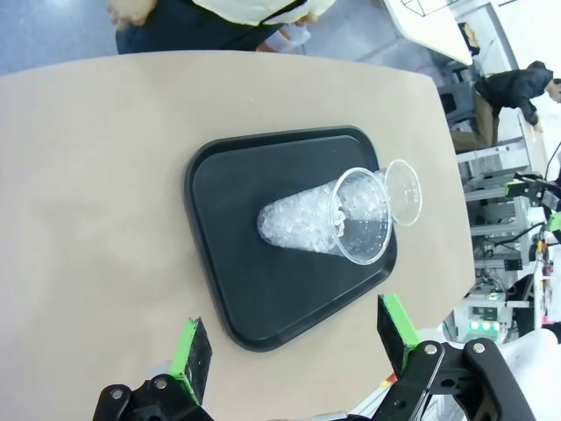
How far does the spot at pixel <303, 352> lie from the point of view of this shot? [centimetres]
Answer:
44.6
Need depth of the spot at pixel <186, 206> from the camera. [centimetres]
Answer:
35.5
What distance is the spot at pixel <428, 284> from the camera at? [centimetres]
Answer:
66.8
Distance, the spot at pixel <179, 74> to the spot at pixel <99, 239>? [centimetres]
Answer:
22.2
